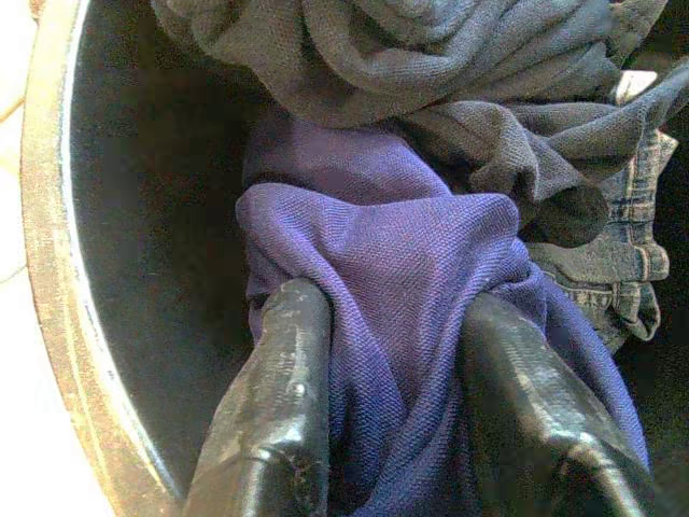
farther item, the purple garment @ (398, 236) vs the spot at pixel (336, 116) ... The spot at pixel (336, 116)
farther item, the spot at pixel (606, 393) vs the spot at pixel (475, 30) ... The spot at pixel (475, 30)
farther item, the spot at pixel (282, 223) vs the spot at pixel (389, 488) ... The spot at pixel (282, 223)
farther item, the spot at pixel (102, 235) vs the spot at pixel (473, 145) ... The spot at pixel (473, 145)
